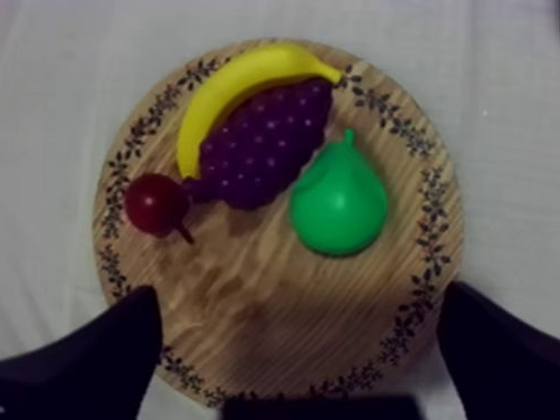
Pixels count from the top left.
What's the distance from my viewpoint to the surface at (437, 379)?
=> 31.3 centimetres
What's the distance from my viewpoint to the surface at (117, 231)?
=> 38.9 centimetres
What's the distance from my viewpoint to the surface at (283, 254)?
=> 35.4 centimetres
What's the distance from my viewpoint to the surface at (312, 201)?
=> 29.2 centimetres
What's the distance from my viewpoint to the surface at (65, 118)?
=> 42.6 centimetres
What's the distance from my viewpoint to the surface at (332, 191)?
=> 28.8 centimetres
